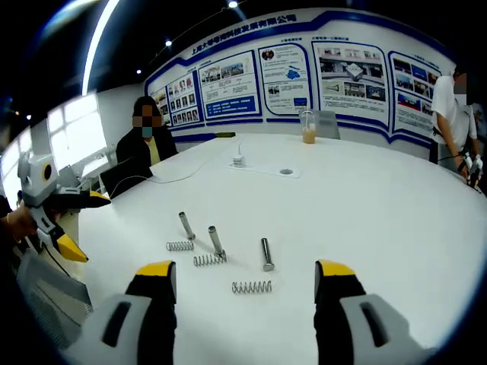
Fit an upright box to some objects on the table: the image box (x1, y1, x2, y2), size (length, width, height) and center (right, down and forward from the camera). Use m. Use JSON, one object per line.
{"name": "metal pin", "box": [208, 226, 225, 257], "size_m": [0.012, 0.012, 0.056], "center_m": [-0.040, 0.092, 0.230]}

